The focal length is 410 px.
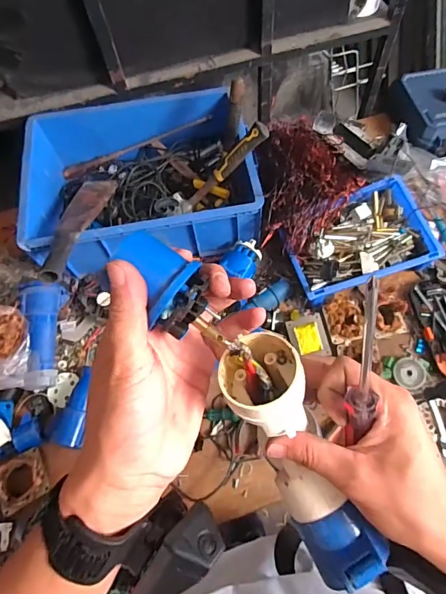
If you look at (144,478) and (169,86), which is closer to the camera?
(144,478)

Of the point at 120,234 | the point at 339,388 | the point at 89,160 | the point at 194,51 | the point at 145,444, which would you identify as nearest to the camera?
the point at 145,444

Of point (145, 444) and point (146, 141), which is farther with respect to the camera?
point (146, 141)

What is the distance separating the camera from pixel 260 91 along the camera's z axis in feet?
3.541

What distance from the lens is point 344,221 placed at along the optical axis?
896 mm

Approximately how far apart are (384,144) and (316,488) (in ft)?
2.805

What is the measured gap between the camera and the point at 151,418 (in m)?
0.229

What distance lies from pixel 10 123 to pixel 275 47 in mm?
664

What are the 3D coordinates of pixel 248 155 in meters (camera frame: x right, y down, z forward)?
(0.057, -0.305, 0.847)

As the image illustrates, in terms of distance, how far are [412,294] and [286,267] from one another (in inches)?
11.42

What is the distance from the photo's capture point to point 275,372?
0.901ft

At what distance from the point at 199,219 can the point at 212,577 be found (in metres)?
0.567

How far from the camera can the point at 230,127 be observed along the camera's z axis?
85.6 cm

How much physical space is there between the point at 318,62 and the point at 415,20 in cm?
64.9

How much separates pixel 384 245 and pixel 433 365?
26.7 cm

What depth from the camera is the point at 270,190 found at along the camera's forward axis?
0.820 m

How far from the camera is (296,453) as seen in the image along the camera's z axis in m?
0.267

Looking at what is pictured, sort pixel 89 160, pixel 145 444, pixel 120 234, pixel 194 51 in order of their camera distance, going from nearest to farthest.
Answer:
pixel 145 444, pixel 120 234, pixel 194 51, pixel 89 160

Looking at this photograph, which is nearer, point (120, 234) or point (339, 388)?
point (339, 388)

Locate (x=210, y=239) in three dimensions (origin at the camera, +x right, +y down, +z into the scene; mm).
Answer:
(-24, -129, 896)

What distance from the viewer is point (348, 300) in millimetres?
873

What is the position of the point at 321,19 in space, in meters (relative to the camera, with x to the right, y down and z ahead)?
(0.255, -0.719, 0.968)

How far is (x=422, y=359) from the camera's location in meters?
0.854
